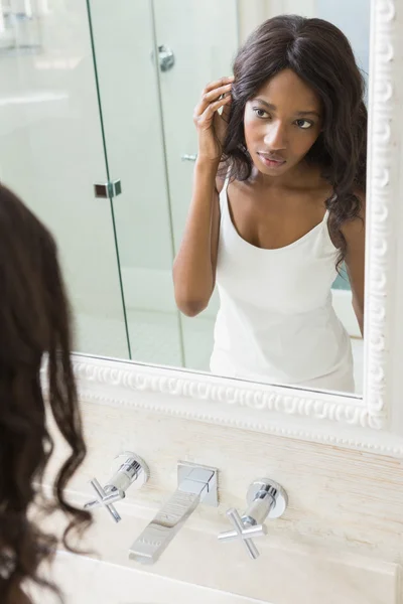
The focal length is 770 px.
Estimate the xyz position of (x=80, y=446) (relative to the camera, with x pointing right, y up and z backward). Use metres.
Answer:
(-0.12, -0.14, -0.75)

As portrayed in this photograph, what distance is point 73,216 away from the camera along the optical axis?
102 cm

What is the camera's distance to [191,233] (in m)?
0.93

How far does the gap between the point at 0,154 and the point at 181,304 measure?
33 centimetres

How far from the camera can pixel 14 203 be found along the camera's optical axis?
591mm

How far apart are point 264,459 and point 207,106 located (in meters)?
0.42

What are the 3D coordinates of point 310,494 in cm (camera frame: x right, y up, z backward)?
(13, -23, -92)

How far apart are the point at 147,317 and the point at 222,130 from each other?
0.27m

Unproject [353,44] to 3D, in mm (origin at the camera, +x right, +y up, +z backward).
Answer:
(150, 255, -762)

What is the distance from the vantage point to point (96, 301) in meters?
1.05

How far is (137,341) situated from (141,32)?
380mm

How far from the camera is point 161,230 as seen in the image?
959mm

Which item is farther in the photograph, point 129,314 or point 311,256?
point 129,314

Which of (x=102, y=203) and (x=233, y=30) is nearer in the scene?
(x=233, y=30)

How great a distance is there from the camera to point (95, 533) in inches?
41.7

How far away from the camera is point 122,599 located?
101 cm

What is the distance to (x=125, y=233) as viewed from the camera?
3.31ft

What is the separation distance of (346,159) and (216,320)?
262 millimetres

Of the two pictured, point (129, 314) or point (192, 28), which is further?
point (129, 314)

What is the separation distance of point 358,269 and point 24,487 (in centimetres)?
41

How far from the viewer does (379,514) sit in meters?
0.88
